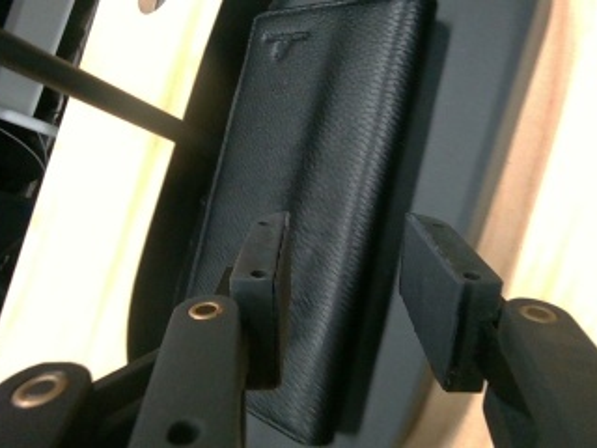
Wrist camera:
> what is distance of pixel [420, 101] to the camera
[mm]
About 169 millimeters from the camera.
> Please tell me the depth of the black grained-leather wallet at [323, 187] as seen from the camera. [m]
It's about 0.17 meters away.
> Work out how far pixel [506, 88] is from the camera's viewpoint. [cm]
The camera is 15 centimeters from pixel [506, 88].
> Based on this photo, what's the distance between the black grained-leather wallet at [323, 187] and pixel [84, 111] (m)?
Roughly 0.27 meters.
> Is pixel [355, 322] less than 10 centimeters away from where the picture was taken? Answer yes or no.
no
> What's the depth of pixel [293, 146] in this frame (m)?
That's 0.19 meters.
